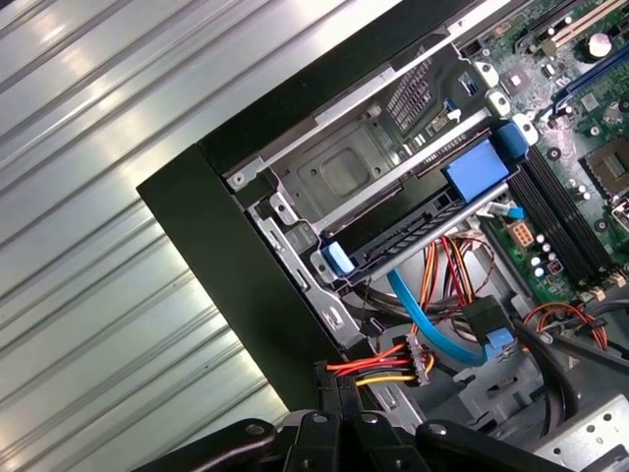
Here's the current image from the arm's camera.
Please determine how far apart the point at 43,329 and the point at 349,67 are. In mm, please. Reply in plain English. In the real scene, the point at 43,329 and the point at 349,67 are separated by 360mm, point to point.
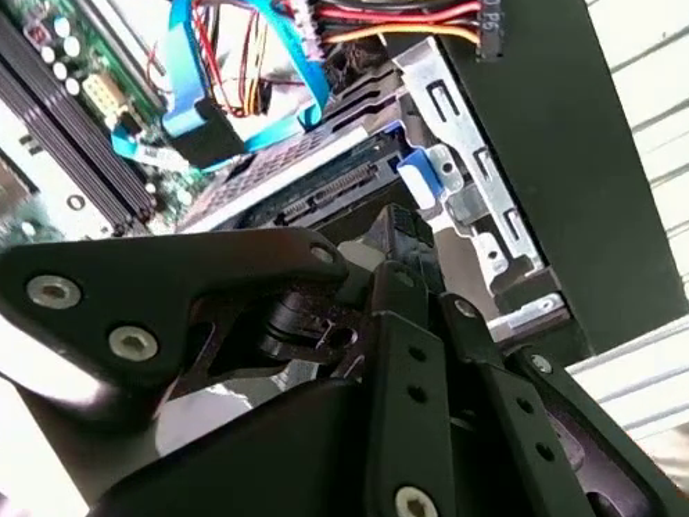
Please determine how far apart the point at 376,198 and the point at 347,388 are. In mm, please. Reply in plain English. In the real scene, the point at 376,198 and the point at 347,388 are separated by 107mm, point to point.
